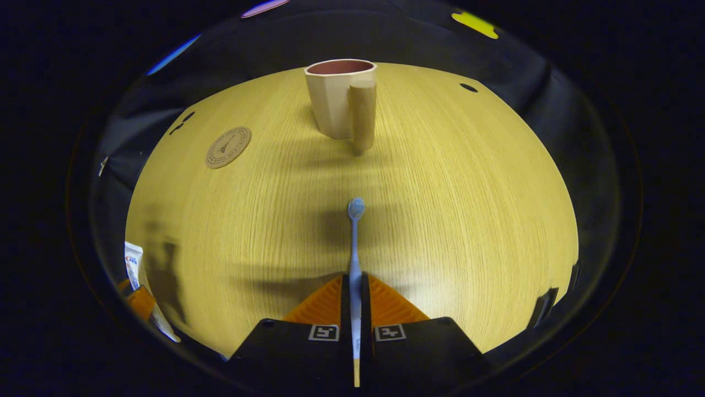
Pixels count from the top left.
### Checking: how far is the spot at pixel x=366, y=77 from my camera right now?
Looks like 13.2 centimetres.

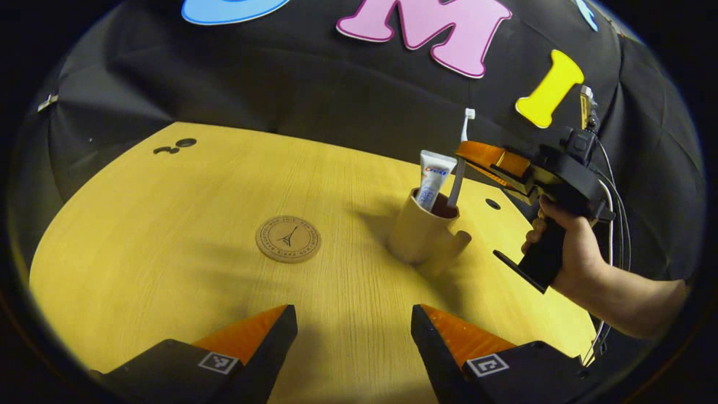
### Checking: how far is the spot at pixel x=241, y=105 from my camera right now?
Looks like 46.5 centimetres.

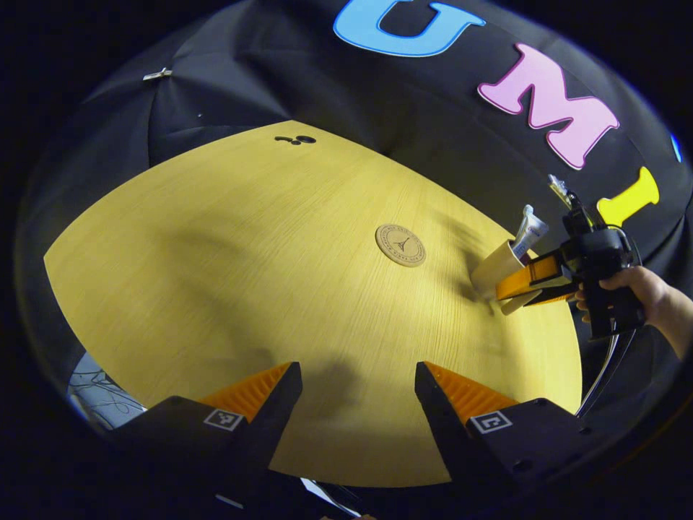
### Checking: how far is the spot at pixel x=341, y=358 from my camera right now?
Looks like 19.8 centimetres.

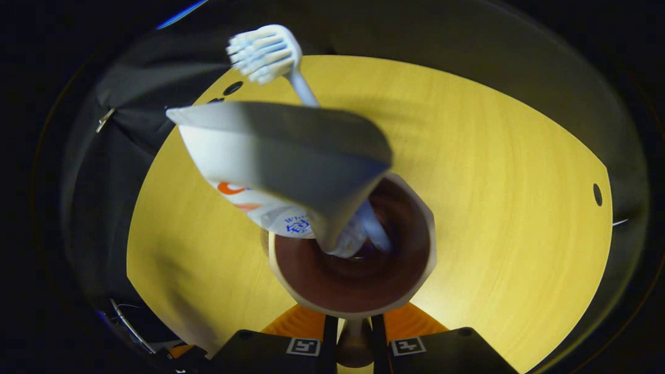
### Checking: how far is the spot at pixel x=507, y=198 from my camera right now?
Looks like 17.2 centimetres.

